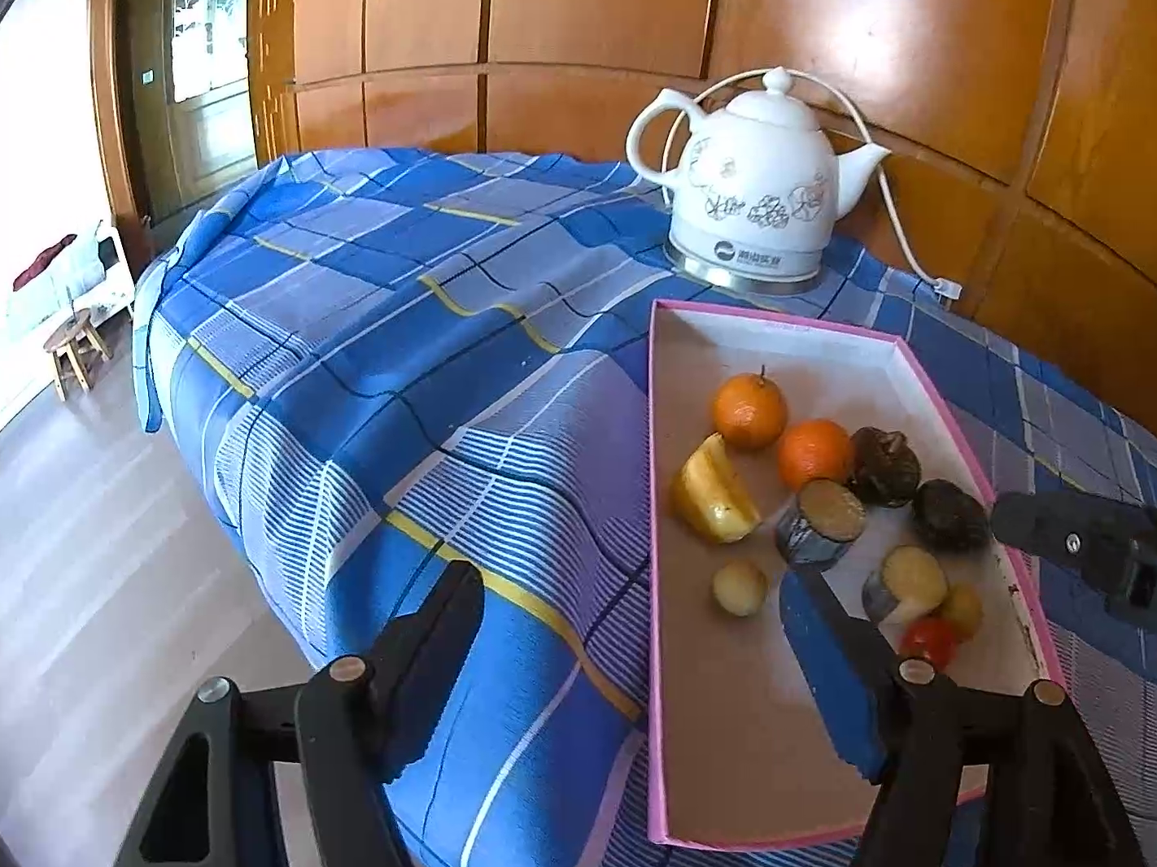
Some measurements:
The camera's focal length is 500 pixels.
I'm about to grab the small yellow fruit located at 708,492. How wide is it? Answer: Best guess: 3.1 cm.
Order the pink-rimmed tray located at 748,771 and the small yellow fruit located at 708,492 by distance to the camera: which is closest? Answer: The pink-rimmed tray is closer to the camera.
Of the tangerine located at 817,448 and the white ceramic kettle located at 762,187, which has the smaller depth? Answer: The tangerine, I think.
